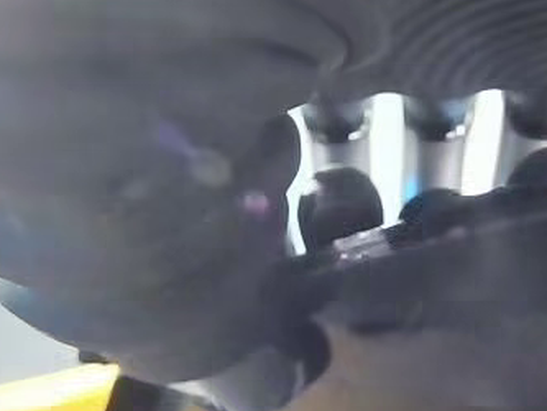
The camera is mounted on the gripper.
When you look at this picture and think about how far things are from the camera, which would you say is nearer, the point at [237, 89] or the point at [304, 321]?
the point at [237, 89]

Is the point at [393, 247] out past 40mm from the camera?
yes

More than 46mm between the camera and the point at [248, 354]?
yes

What is the Euclidean distance between the point at [357, 304] and the point at [237, 89]?
45mm

Measure how far the point at [413, 50] and the point at [248, 354] are from each other.
48mm

How far away from the viewer does the point at [298, 273] sit?
78mm

